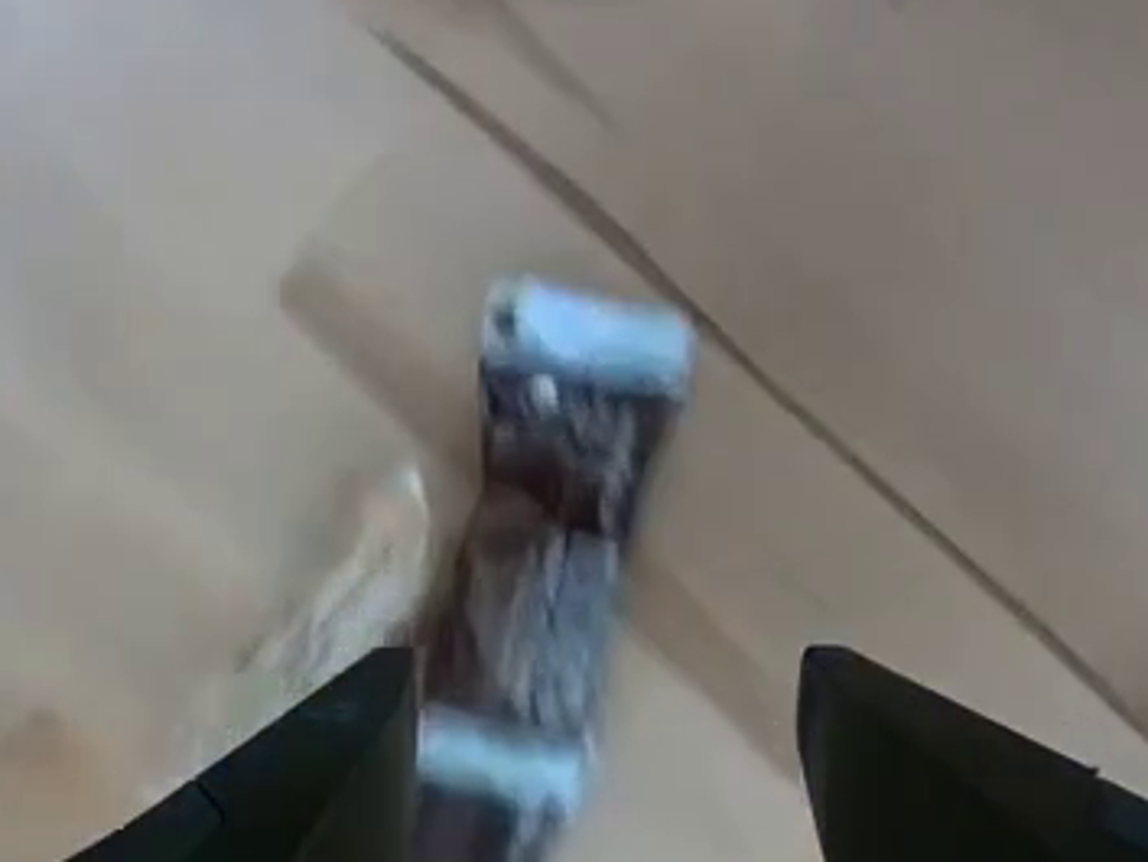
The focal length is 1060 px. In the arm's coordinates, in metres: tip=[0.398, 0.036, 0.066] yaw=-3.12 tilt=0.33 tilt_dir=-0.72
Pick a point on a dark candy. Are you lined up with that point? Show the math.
Dark candy: at (538, 580)
Spot straight below the gripper: (700, 581)
Offset right in the image ≈ -0.025 m
Offset up in the image ≈ 0.002 m
Image right, in the arm's axes = (cos(yaw), sin(yaw)) = (cos(-3.12), sin(-3.12)) = (-1.000, -0.022)
Image up, in the arm's axes = (-sin(yaw), cos(yaw)) = (0.022, -1.000)
Move = offset right * image right + offset up * image up = -0.025 * (-1.000, -0.022) + 0.002 * (0.022, -1.000) = (0.025, -0.001) m
Target = tip + move = (0.398, 0.036) + (0.025, -0.001) = (0.423, 0.035) m
Distance to move = sqrt(0.025^2 + (-0.001)^2) = 0.025 m
Lined up (within 0.02 m)? 0.025 >= 0.02, so no
